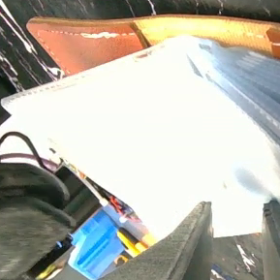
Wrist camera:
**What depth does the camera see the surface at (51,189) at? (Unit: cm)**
9.9 centimeters

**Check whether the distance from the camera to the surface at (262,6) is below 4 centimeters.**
no

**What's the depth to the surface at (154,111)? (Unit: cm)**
12.6 centimeters

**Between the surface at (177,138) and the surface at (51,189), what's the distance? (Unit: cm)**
4.7 centimeters

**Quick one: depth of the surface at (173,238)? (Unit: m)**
0.104 meters

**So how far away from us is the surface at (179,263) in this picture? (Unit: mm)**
88 millimeters

